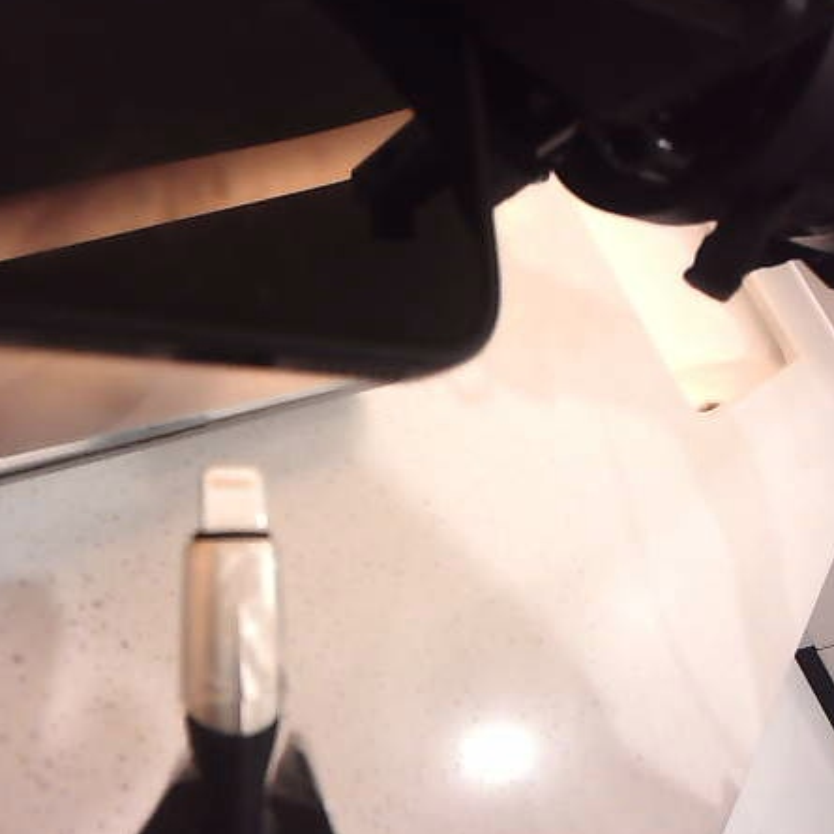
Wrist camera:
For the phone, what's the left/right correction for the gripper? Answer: left: 0.9 centimetres
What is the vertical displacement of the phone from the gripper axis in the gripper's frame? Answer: up: 5.7 centimetres
